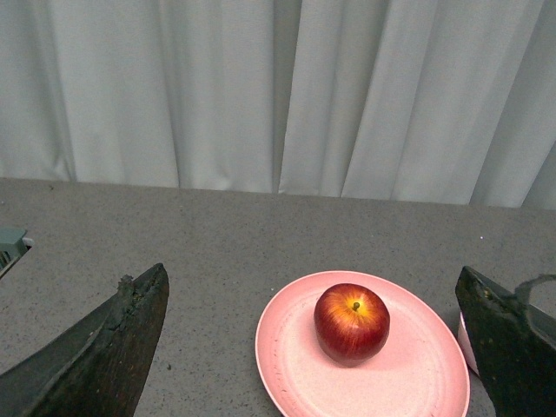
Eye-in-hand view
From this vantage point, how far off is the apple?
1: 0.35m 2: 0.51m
1
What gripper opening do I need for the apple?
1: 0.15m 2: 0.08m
2
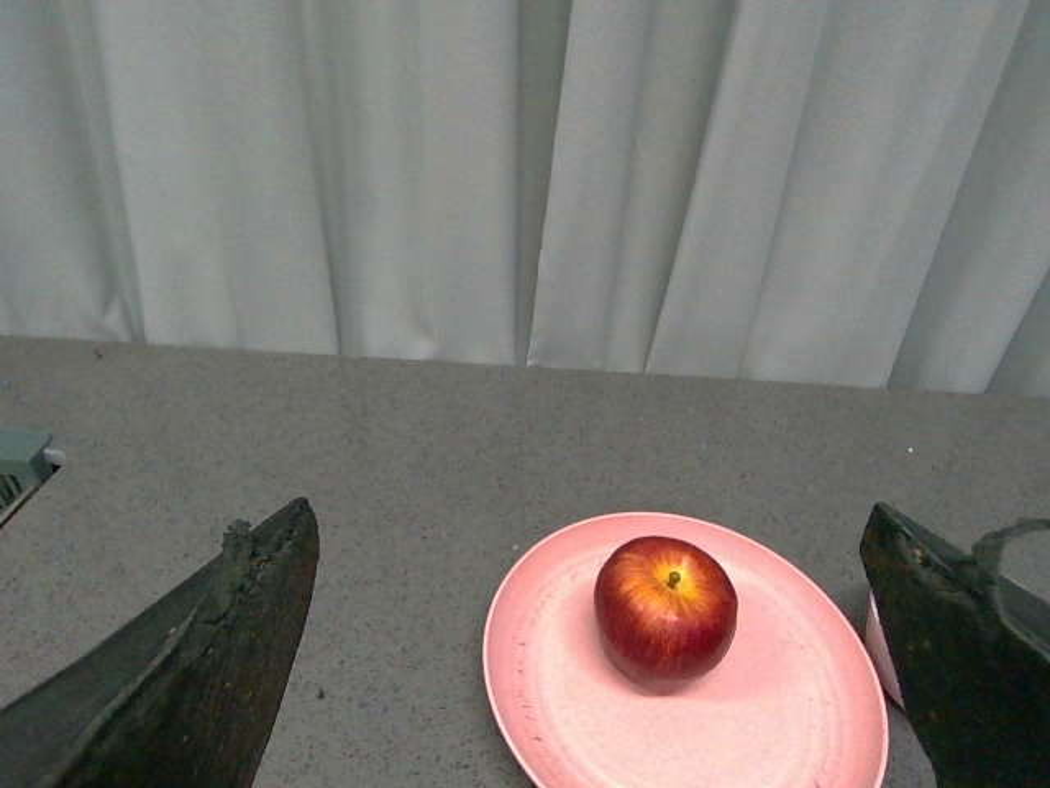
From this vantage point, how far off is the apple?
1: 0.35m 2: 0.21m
1
